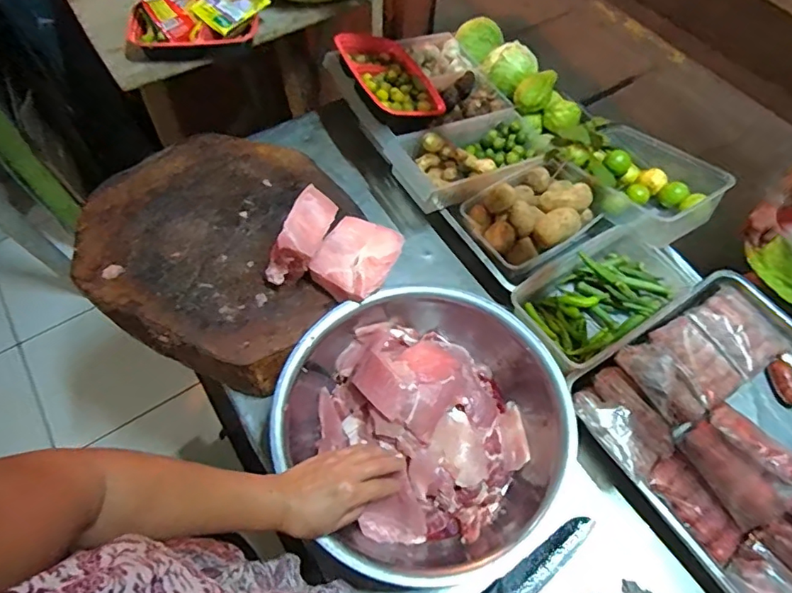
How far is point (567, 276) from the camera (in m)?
0.81
